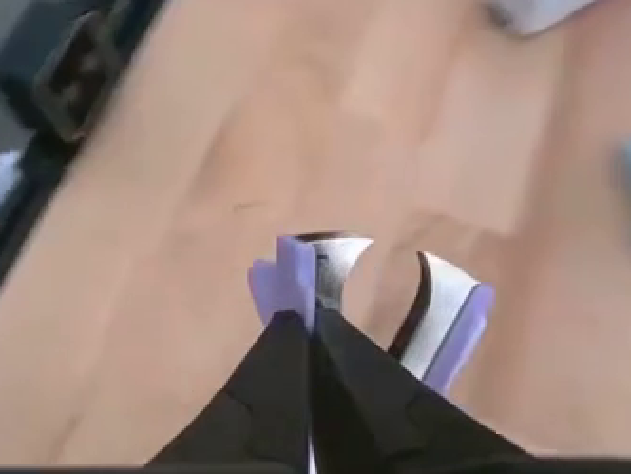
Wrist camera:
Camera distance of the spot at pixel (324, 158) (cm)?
28.4
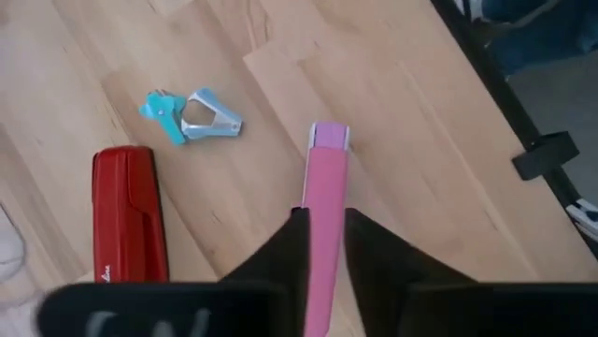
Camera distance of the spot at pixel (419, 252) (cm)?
7.2
